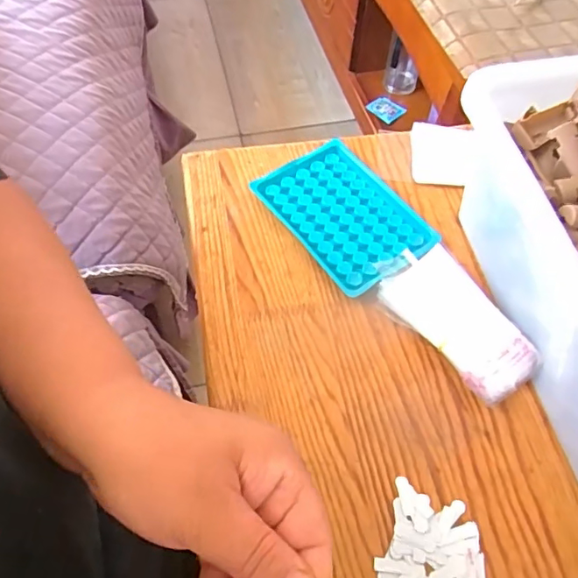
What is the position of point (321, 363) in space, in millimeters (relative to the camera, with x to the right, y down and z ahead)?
(23, 52, 350)

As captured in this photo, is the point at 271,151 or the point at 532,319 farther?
the point at 271,151

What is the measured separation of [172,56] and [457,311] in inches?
51.63

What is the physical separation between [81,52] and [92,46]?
0.03 meters

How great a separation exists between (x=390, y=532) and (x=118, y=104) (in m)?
0.65

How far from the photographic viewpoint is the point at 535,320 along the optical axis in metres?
0.33

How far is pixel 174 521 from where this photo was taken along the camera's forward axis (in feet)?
0.63

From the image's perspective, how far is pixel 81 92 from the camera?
0.66 metres

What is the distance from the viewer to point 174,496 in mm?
193

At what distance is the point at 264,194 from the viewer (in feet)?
1.38

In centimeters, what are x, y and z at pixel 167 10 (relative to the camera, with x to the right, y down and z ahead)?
(-34.0, -78.4, 146.8)

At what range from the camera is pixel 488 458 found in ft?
1.05

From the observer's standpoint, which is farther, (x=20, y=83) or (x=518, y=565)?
(x=20, y=83)

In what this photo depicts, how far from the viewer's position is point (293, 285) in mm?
382

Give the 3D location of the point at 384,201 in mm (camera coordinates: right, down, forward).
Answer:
(78, -71, 420)

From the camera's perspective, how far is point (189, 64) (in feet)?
4.62

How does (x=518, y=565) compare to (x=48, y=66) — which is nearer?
(x=518, y=565)

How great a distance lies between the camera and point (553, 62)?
33.5 cm

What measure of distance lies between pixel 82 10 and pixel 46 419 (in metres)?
0.74

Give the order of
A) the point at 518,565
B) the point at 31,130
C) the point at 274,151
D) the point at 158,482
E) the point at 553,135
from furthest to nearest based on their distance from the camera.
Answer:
the point at 31,130, the point at 274,151, the point at 553,135, the point at 518,565, the point at 158,482

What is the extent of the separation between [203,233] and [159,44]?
1224mm

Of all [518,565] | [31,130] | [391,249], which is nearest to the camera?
[518,565]

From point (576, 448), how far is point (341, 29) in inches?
37.76
